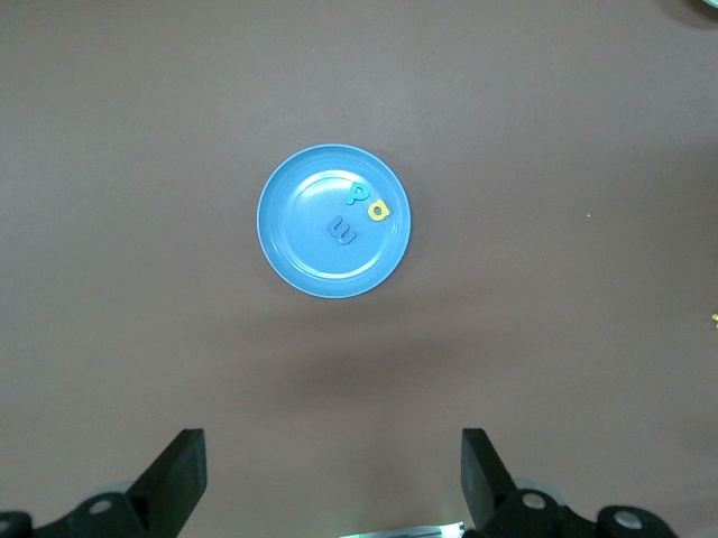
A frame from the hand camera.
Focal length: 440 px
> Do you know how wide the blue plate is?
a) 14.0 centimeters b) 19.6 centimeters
b)
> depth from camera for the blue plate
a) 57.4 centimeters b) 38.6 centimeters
a)
